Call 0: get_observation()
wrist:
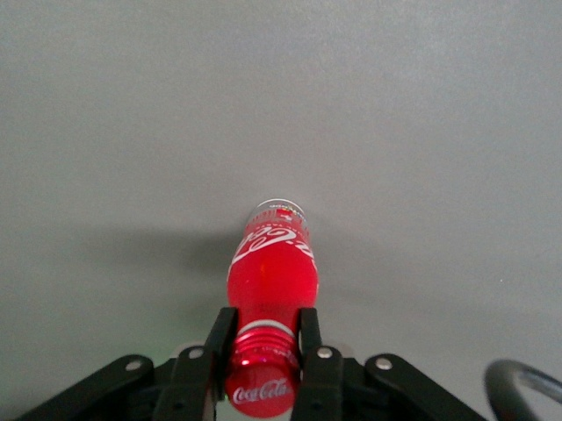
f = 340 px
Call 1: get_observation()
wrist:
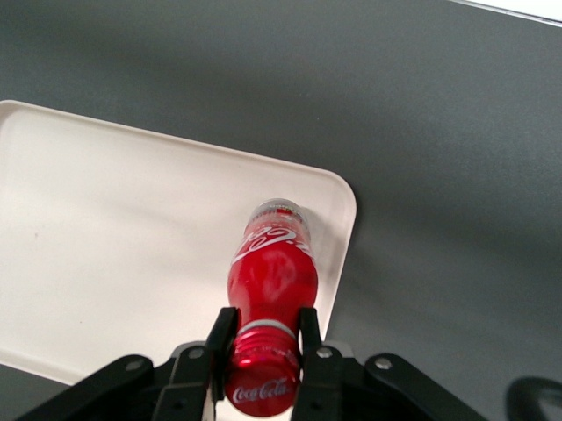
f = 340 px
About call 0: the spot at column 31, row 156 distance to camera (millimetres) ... 274
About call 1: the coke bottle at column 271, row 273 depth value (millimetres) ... 156
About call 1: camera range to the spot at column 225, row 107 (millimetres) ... 310
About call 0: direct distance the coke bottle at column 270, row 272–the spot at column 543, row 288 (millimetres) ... 299
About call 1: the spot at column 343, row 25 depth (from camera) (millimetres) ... 296
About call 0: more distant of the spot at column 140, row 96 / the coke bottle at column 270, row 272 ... spot at column 140, row 96
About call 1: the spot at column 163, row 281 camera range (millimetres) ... 324
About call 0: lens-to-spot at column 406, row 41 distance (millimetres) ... 257
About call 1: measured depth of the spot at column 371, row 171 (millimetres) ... 300
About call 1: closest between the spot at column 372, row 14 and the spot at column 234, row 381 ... spot at column 234, row 381
